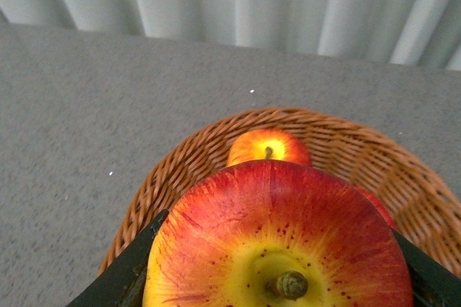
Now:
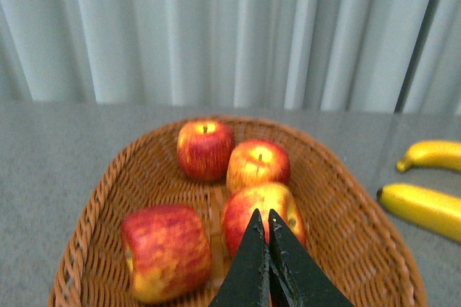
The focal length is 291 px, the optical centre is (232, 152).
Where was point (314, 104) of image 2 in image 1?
[439, 55]
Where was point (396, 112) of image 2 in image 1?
out of view
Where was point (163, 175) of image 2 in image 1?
hidden
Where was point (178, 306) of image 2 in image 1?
out of view
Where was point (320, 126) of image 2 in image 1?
[443, 103]
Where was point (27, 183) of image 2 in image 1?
[62, 171]
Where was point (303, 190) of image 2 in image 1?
hidden
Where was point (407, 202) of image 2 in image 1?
out of view
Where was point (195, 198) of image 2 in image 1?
hidden
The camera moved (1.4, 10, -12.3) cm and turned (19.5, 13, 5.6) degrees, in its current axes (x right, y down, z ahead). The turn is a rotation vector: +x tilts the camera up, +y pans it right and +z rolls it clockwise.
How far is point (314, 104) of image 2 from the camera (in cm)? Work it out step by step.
In image 1: (439, 55)
Lens distortion: small
Corrected for the turn = (439, 55) rotated by (-19.5, -13, -5.6) degrees = (340, 149)
Shift in y = 149 - 104 = 45 px
Pixels from centre = 149 - 152 = -3 px
Depth = (focal length × move down - pixels from centre × move ahead) / shift = (291 × 10 - (-3) × (-12.3)) / 45 = (2910 - 36.9) / 45 = 2873.1 / 45 = 63.8 cm
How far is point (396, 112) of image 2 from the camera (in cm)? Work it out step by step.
In image 1: out of view, so can't triangulate
Depth ≈ 62.6 cm
